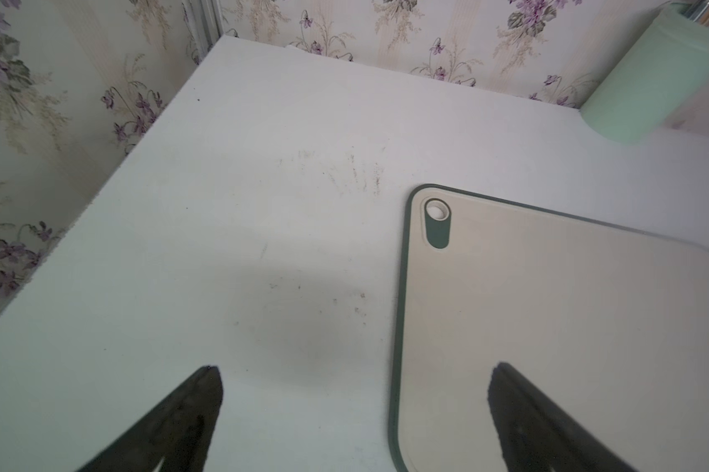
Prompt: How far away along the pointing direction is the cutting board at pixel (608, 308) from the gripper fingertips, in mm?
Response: 159 millimetres.

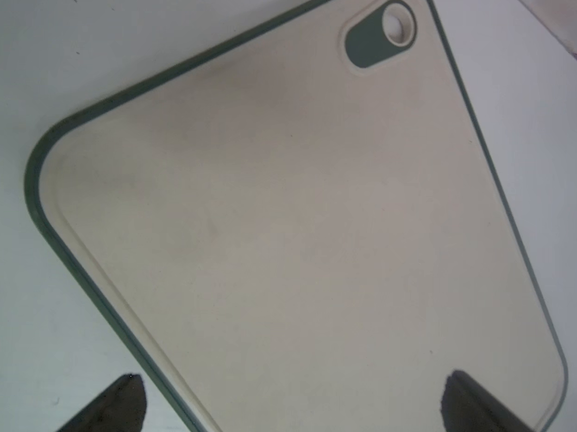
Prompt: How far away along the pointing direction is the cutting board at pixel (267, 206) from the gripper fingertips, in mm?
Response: 113 millimetres.

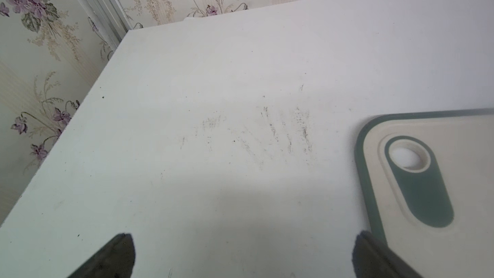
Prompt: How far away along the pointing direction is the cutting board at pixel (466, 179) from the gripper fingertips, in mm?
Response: 60 millimetres.

